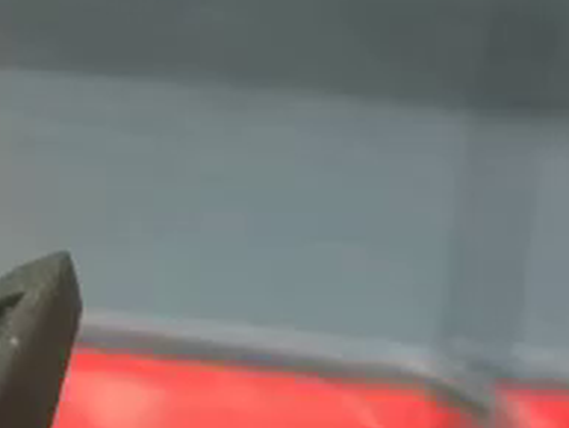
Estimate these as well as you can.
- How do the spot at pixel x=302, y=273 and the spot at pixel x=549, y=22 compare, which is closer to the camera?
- Closer: the spot at pixel x=302, y=273
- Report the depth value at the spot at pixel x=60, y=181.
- Roughly 0.280m from the viewpoint.
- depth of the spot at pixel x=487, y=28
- 0.319m, roughly.
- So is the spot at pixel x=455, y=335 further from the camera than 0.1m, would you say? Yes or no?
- Yes.
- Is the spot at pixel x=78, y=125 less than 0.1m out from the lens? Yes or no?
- No.
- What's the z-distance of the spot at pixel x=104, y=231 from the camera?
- Around 0.265m.
